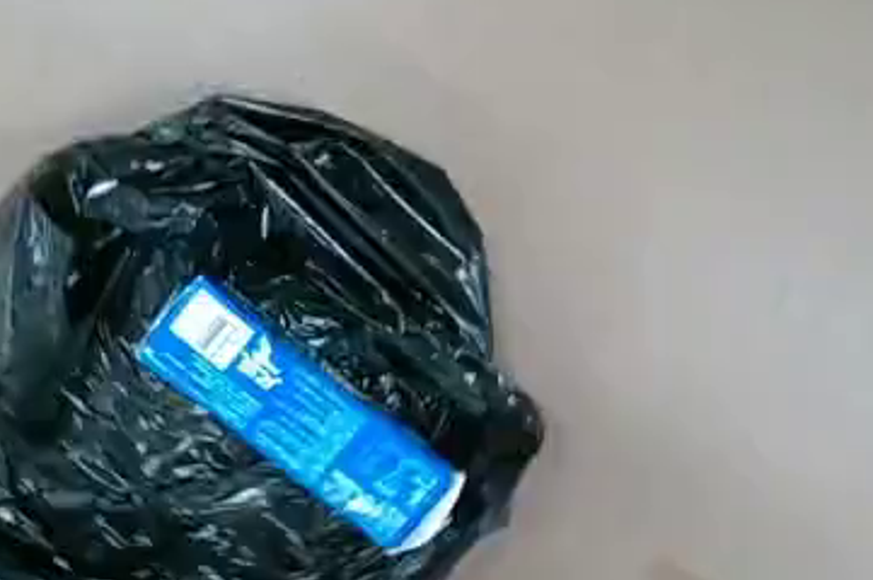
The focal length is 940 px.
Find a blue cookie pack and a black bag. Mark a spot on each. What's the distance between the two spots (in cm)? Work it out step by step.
Blue cookie pack: pixel (305, 414), depth ~ 48.9 cm
Black bag: pixel (93, 511), depth ~ 56.3 cm
Gap in the image plane ~ 14.7 cm
Depth gap = 56.3 - 48.9 = 7.4 cm
Total distance = sqrt(gap in the image plane**2 + depth gap**2) = sqrt(14.7**2 + 7.4**2) = 16.5 cm
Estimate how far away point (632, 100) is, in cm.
51.4
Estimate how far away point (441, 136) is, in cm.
51.6
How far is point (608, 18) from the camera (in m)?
0.502
